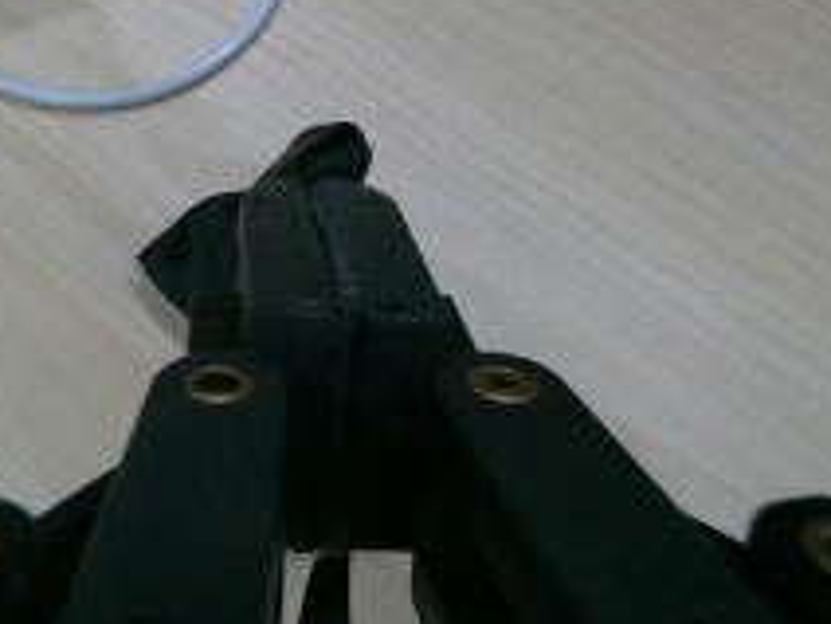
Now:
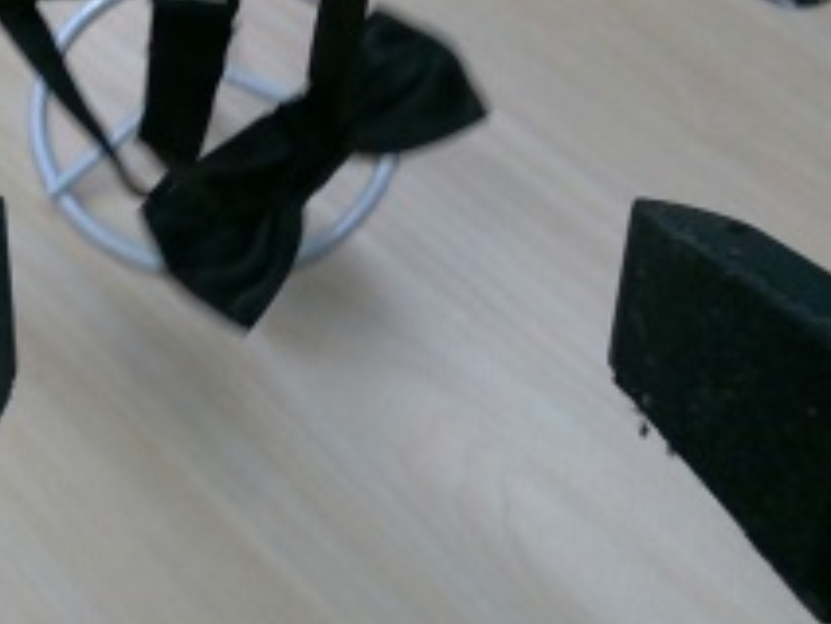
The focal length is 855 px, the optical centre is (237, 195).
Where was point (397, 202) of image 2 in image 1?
[292, 19]
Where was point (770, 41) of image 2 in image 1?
out of view
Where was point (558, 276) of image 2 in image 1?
[461, 79]
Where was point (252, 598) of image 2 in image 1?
hidden
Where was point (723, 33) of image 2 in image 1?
out of view
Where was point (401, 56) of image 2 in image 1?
moved
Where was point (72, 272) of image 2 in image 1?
out of view
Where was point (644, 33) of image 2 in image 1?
out of view
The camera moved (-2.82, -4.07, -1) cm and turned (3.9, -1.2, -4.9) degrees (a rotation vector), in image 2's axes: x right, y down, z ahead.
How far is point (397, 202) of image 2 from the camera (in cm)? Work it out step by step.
Match in image 1: (292, 19)
Lens distortion: small
Corrected for the turn = (292, 19) rotated by (-3.9, 1.2, 4.9) degrees = (321, 85)
Disparity in y = 85 - 202 = -117 px
Pixels from centre = 85 - 195 = -110 px
Depth = (focal length * move down - pixels from centre * move ahead) / disparity = (855 * (-4.07) - (-110) * (-1)) / (-117) = (-3479.85 - 110) / (-117) = -3589.85 / (-117) = 30.7 cm
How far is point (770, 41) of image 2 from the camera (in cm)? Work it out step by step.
Match in image 1: out of view, so can't triangulate
Depth ≈ 34.2 cm
